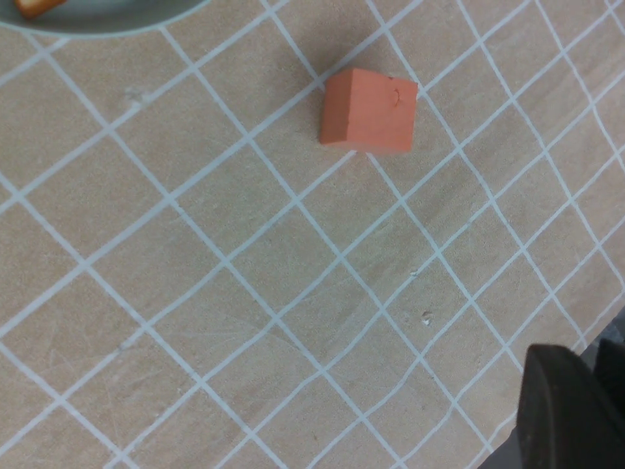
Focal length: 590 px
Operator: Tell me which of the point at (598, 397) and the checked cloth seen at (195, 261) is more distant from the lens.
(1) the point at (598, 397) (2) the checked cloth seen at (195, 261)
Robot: 2
